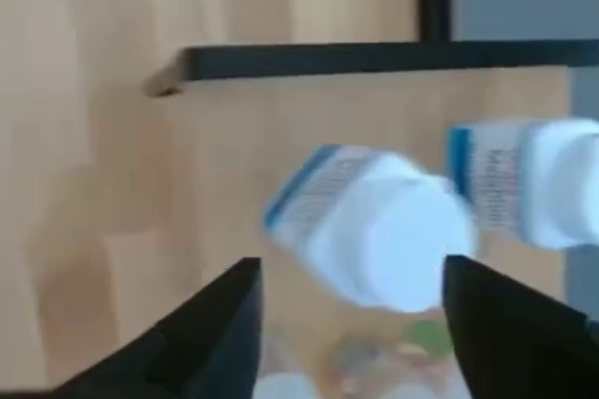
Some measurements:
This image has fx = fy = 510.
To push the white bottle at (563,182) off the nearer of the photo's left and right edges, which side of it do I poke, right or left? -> left
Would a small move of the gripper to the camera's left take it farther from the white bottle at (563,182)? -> yes
